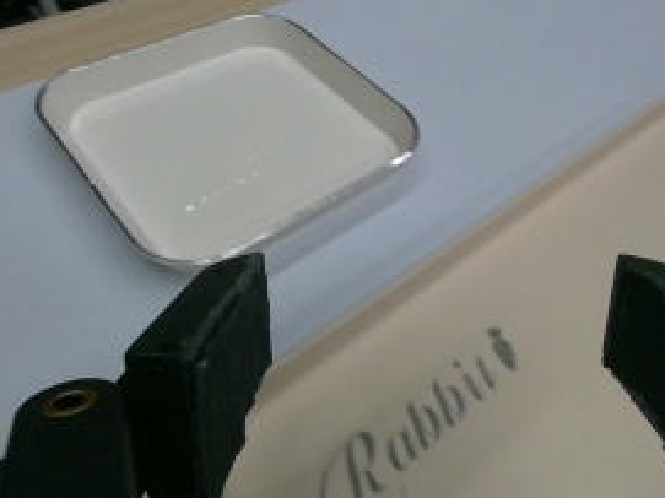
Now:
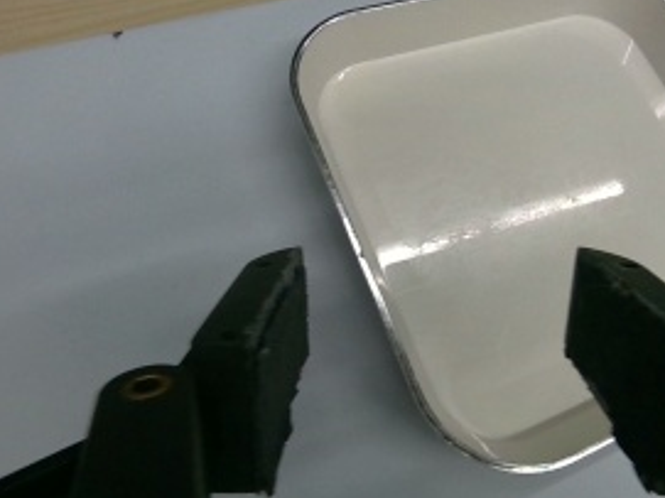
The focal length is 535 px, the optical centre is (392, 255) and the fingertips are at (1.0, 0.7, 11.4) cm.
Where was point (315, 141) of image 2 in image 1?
[65, 148]
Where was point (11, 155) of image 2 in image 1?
out of view
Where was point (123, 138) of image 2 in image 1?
out of view
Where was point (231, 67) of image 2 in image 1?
[2, 121]
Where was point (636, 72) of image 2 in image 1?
[295, 69]
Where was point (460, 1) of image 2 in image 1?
[155, 50]
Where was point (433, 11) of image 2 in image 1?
[137, 59]
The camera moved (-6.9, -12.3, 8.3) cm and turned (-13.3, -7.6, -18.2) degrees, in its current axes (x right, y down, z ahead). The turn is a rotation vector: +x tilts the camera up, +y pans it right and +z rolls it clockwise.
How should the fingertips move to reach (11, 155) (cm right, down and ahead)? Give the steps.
Match in image 1: out of view, so can't triangulate
Depth ~ 16.8 cm
Right of the camera = (x - centre x) * depth / focal length = (11 - 392) * 16.8 / 535 = -12.0 cm
Down from the camera = (y - centre y) * depth / focal length = (155 - 255) * 16.8 / 535 = -3.1 cm
From the fingertips = (right, down, depth) - fingertips = (-12.0, -3.1, 16.8) - (1.0, 0.7, 11.4) = (-13.0, -3.8, 5.4) cm
Between the fingers? no
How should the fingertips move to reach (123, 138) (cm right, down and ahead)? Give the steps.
Match in image 1: out of view, so can't triangulate
Depth ~ 17.5 cm
Right of the camera = (x - centre x) * depth / focal length = (123 - 392) * 17.5 / 535 = -8.8 cm
Down from the camera = (y - centre y) * depth / focal length = (138 - 255) * 17.5 / 535 = -3.8 cm
From the fingertips = (right, down, depth) - fingertips = (-8.8, -3.8, 17.5) - (1.0, 0.7, 11.4) = (-9.8, -4.5, 6.1) cm
Between the fingers? no
